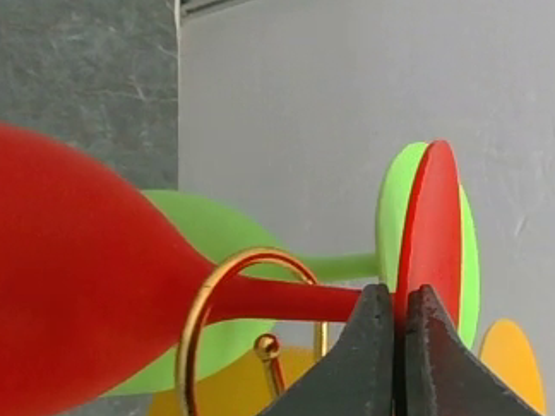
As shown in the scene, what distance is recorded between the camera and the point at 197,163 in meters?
0.70

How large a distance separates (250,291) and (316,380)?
0.262ft

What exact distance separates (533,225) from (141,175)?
31.7cm

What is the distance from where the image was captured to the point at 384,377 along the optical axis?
9.5 centimetres

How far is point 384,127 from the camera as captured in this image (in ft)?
2.02

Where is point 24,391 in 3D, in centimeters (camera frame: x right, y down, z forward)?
(-5.5, 4.1, 17.6)

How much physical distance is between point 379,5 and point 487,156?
17.3cm

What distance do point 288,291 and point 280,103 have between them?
523 millimetres

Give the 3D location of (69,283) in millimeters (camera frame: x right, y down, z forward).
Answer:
(-44, 17, 172)

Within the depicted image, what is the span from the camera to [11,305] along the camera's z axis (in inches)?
6.75

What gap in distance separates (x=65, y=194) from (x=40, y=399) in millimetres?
47

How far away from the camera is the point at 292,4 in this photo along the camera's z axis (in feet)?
2.27

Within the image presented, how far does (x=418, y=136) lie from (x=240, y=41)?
215 mm

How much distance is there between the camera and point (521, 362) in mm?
295

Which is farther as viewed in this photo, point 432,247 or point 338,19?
point 338,19

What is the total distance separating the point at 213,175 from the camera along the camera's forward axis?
702 millimetres

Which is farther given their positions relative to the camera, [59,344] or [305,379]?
[59,344]

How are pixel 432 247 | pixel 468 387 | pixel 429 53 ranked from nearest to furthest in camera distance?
pixel 468 387
pixel 432 247
pixel 429 53

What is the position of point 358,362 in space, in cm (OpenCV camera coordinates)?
(1.1, 2.1, 10.0)

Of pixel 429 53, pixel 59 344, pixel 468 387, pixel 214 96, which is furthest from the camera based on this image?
pixel 214 96

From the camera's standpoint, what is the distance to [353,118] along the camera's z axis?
0.63m

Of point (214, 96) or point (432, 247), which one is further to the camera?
point (214, 96)

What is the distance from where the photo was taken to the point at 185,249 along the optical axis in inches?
7.17
